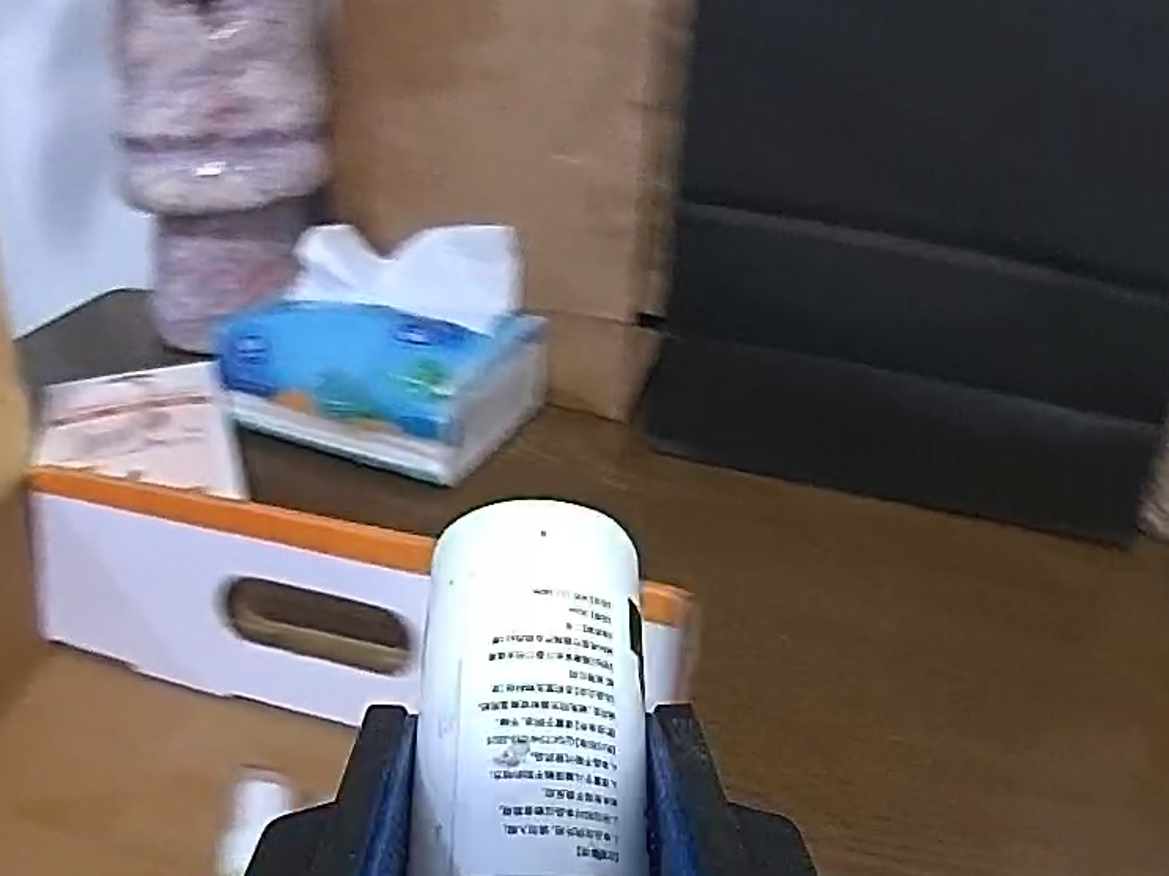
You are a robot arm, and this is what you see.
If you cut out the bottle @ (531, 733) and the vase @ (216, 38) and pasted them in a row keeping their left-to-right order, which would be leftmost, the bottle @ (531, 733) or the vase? the vase
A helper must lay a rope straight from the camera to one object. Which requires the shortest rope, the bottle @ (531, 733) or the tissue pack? the bottle
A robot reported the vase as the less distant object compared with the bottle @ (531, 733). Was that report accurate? no
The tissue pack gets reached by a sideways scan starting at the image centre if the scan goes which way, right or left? left
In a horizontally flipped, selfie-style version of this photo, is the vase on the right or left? right
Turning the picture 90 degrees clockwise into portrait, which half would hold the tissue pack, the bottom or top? top
